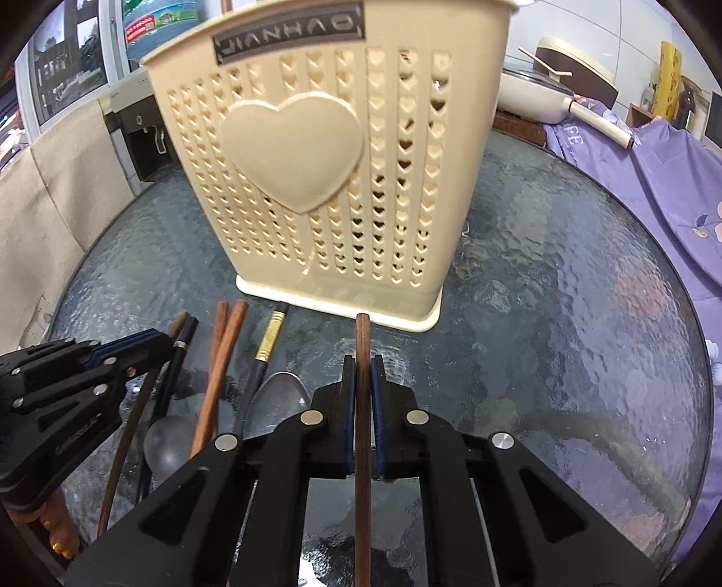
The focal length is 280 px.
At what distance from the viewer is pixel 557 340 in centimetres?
14.5

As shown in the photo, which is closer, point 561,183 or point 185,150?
point 185,150

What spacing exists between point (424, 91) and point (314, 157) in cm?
4.4

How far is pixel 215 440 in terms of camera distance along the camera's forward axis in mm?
62

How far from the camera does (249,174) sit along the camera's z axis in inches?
3.90

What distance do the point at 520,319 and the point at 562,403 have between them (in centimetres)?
6.2

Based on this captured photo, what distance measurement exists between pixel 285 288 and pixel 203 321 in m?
0.06

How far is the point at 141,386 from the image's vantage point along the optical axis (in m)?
0.13

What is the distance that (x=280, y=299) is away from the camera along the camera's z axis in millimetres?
167

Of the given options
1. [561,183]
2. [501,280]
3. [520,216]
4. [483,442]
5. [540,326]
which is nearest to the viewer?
[483,442]

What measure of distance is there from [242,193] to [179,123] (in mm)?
46

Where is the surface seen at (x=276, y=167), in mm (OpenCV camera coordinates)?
(-32, -46, 94)

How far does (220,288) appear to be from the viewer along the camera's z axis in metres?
0.18

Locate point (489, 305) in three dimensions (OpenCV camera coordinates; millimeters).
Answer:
(83, 9, 165)

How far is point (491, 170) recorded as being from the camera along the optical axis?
293 mm

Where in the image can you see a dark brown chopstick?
[362, 384]

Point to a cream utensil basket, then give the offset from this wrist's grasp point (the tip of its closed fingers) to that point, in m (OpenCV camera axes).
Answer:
(325, 180), offset (-0.014, -0.076, -0.035)

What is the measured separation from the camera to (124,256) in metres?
0.22

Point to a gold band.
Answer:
[269, 346]

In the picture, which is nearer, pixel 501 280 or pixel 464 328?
pixel 464 328
